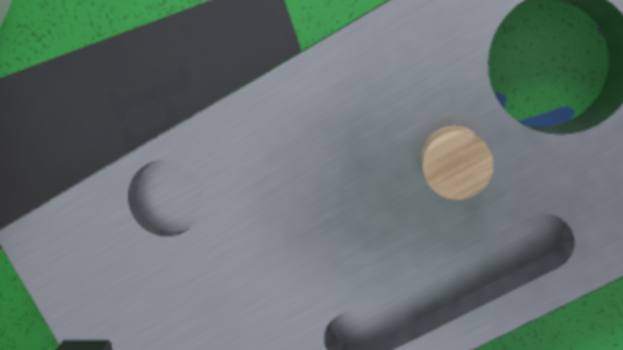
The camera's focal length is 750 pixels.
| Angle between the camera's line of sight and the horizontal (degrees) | 79 |
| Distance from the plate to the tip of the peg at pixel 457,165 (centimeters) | 1.8 |
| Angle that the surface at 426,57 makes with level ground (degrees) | 0 |
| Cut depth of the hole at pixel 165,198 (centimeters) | 0.7 |
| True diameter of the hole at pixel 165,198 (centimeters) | 2.2 |
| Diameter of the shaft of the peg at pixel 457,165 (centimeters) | 1.7 |
